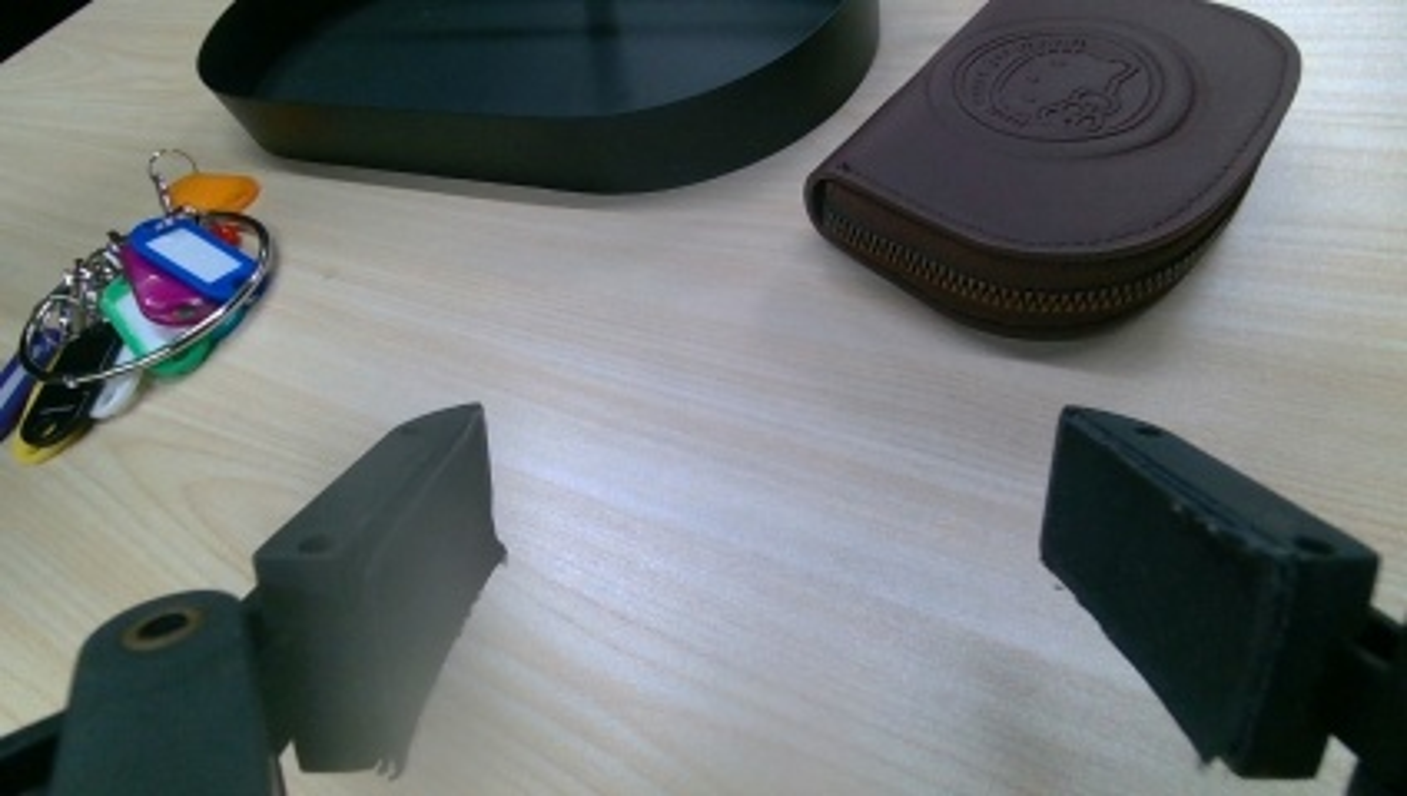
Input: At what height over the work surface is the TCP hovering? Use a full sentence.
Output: The fingertips are 0.049 m off the work surface.
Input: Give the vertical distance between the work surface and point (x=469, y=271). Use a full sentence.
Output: Relative to the work surface, the height of point (x=469, y=271) is 0.000 m.
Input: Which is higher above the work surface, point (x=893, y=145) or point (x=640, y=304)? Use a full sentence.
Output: Of point (x=893, y=145) and point (x=640, y=304), point (x=893, y=145) is higher.
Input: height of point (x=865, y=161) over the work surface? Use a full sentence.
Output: Relative to the work surface, the height of point (x=865, y=161) is 0.028 m.
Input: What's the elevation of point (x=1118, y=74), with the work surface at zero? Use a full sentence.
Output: Measured up from the work surface, point (x=1118, y=74) is at 0.027 m.
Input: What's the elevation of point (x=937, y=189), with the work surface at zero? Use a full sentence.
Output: Relative to the work surface, the height of point (x=937, y=189) is 0.028 m.
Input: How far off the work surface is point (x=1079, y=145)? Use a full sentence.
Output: Point (x=1079, y=145) is 0.028 m above the work surface.
